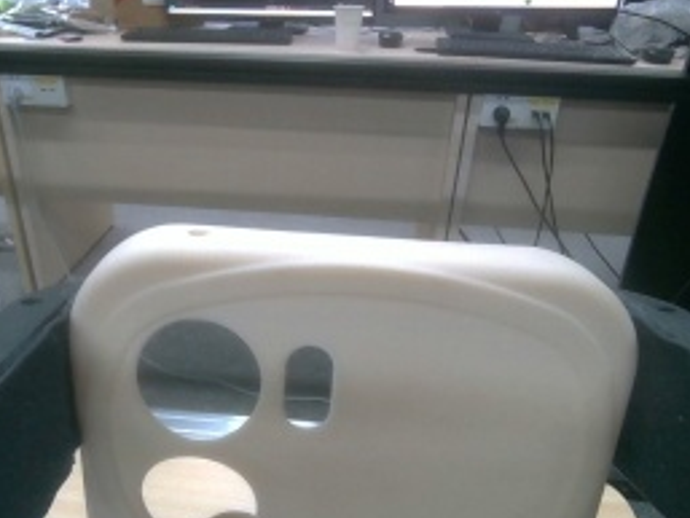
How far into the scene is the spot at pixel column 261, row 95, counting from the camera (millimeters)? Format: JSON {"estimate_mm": 1443}
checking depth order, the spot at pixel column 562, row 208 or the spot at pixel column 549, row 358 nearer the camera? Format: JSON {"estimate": "spot at pixel column 549, row 358"}
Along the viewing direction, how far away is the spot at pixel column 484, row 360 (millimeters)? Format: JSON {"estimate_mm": 83}
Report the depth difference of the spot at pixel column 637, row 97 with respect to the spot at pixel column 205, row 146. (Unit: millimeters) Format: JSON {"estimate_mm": -500}
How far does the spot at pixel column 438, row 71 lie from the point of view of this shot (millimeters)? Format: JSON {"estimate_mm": 953}
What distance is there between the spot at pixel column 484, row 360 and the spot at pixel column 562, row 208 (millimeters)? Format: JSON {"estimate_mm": 1551}
